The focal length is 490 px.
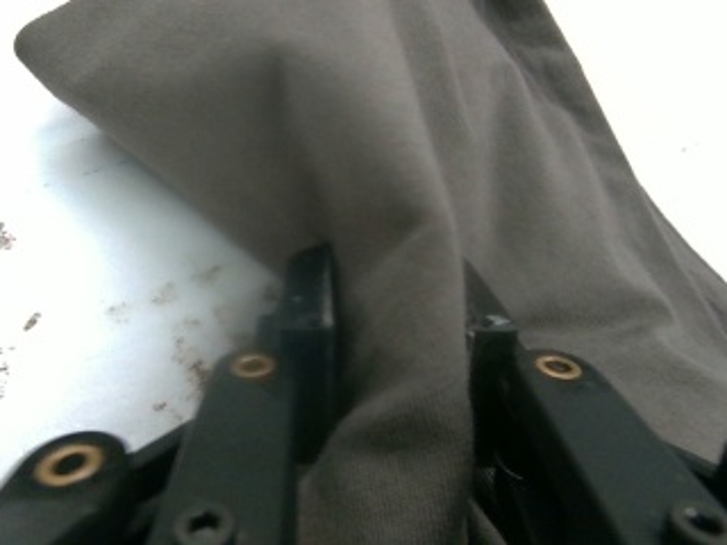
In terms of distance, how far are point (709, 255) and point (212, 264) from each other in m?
0.148

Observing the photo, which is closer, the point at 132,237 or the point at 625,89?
the point at 132,237

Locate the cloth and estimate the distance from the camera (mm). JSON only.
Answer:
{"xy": [387, 137], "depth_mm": 84}

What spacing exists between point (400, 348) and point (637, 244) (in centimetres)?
9.4

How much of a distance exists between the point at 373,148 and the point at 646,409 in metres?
0.073

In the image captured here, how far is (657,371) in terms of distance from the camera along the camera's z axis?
0.104m

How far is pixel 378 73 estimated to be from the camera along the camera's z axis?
8.9 cm

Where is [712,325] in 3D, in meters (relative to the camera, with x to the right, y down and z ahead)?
(0.082, 0.013, 0.123)

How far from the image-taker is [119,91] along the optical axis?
87mm

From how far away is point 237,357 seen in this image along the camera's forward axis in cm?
7.4

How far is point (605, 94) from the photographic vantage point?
0.634 feet

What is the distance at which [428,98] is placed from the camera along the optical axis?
12.2cm

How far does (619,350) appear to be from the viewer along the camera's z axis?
10.6cm

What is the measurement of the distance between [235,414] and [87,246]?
0.227 feet

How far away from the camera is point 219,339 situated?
10.4 centimetres

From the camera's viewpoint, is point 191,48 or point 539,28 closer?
point 191,48

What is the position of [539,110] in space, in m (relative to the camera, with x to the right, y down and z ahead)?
(0.057, -0.053, 0.165)

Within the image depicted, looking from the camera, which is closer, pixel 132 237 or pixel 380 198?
pixel 380 198
